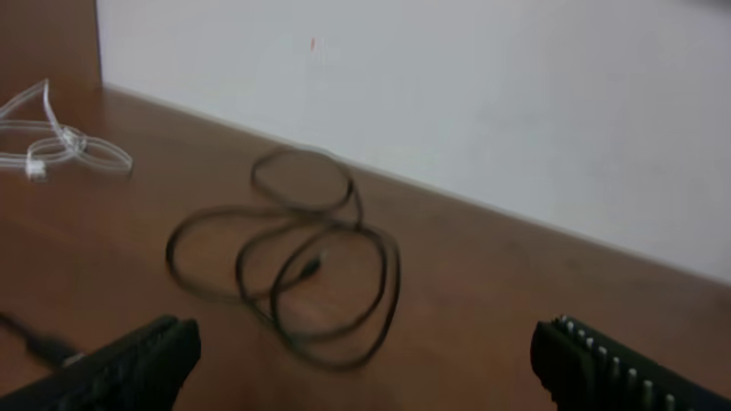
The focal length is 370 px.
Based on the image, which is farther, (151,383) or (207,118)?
(207,118)

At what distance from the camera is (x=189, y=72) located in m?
0.611

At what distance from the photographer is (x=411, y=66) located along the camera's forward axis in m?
0.551

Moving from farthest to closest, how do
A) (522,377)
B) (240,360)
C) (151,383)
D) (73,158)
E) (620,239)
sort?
(620,239)
(73,158)
(522,377)
(240,360)
(151,383)

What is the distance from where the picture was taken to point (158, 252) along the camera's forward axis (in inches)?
13.37

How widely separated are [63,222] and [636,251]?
787 millimetres

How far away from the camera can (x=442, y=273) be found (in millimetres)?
434

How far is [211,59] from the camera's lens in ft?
1.954

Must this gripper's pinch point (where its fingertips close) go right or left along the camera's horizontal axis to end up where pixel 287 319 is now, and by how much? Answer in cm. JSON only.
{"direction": "left", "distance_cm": 6.7}

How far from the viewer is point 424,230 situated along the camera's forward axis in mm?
508

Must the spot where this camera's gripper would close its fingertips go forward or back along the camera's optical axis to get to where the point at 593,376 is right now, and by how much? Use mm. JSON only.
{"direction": "back", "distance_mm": 19}

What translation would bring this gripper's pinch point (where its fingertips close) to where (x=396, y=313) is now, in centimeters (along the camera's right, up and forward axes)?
(2.8, -6.9, 26.0)

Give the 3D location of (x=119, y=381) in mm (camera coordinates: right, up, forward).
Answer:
(-48, -34, 70)

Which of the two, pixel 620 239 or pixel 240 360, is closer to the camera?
pixel 240 360

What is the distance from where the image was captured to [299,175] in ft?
1.808

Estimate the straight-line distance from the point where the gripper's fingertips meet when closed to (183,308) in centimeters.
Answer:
25.1

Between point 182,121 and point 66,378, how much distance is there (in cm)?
62.1

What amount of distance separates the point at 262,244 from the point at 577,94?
1.575 ft

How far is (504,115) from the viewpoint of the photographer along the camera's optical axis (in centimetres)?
56.0

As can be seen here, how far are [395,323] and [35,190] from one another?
0.380 m

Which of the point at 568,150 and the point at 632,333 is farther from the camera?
the point at 568,150

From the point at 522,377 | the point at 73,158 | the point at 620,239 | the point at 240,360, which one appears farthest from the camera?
the point at 620,239

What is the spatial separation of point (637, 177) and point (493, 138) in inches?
8.98

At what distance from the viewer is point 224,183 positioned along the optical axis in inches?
18.72

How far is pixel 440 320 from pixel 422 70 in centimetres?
36.6

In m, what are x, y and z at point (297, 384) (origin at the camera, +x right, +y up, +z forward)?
(-0.051, -0.128, 0.265)

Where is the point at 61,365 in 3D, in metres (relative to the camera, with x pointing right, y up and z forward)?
(-0.192, -0.100, 0.230)
